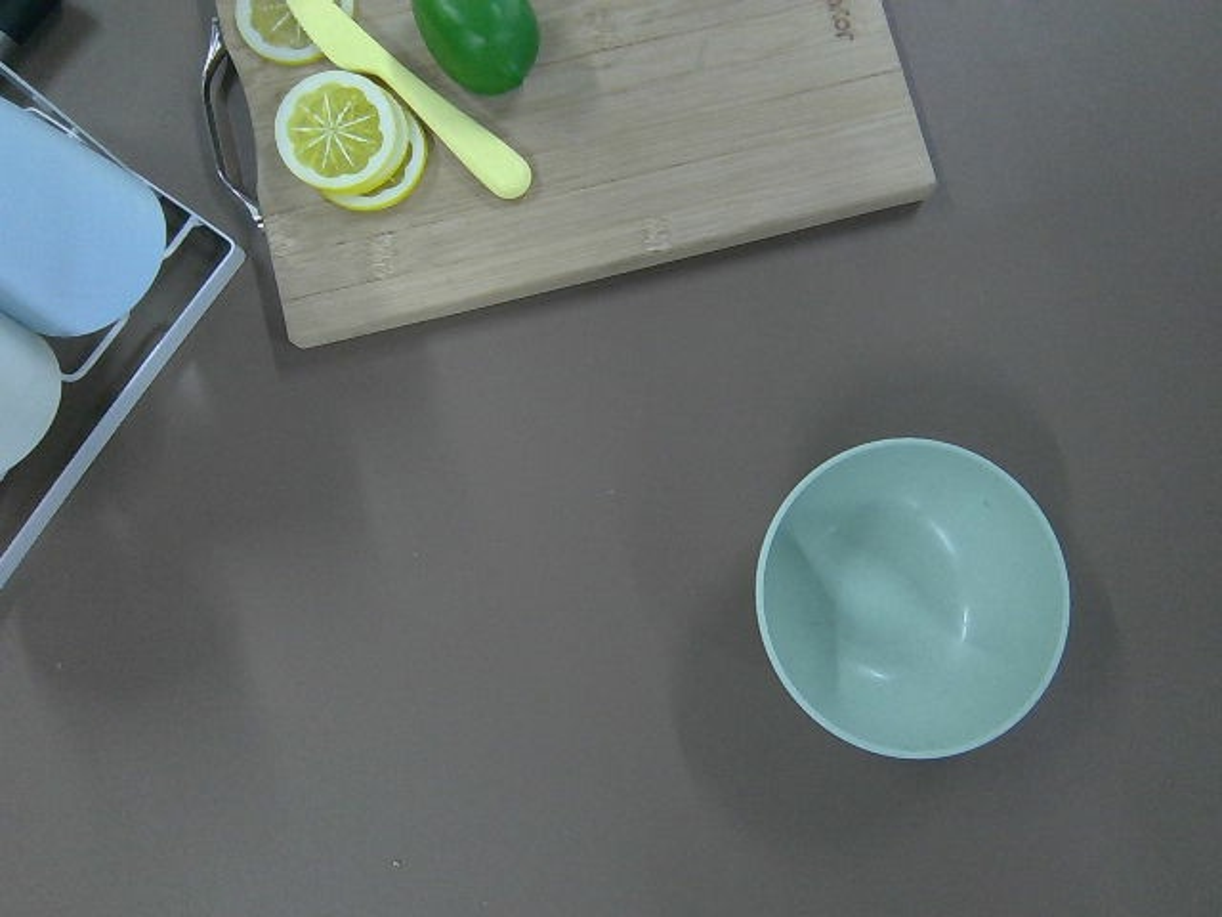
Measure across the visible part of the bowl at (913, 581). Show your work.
Physical span ≈ 13.7 cm
Edge pixels: (913, 440), (913, 757)
Span in pixels = 757 − 440 = 317 px
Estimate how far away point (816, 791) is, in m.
0.426
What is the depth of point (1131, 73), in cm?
46.9
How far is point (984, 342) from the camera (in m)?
0.451
